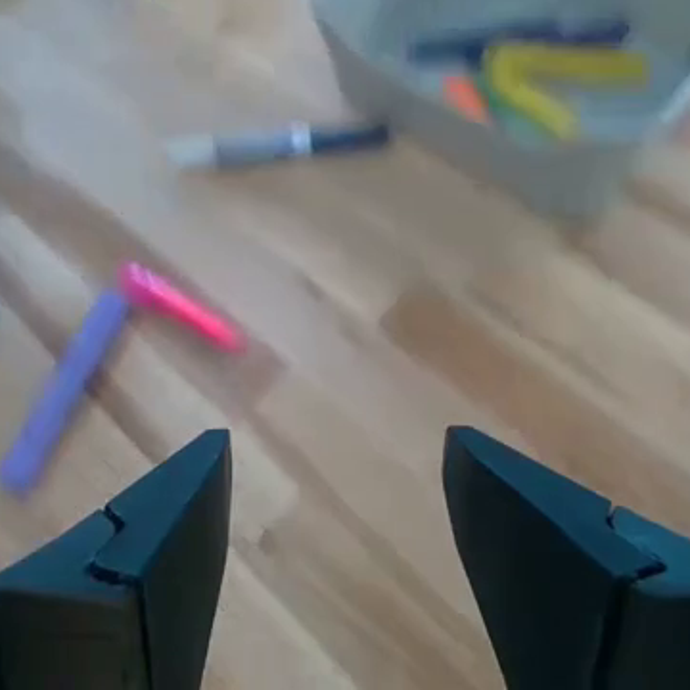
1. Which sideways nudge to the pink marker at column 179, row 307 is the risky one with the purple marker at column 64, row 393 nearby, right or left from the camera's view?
left
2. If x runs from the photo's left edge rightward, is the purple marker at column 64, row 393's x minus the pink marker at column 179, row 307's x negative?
yes
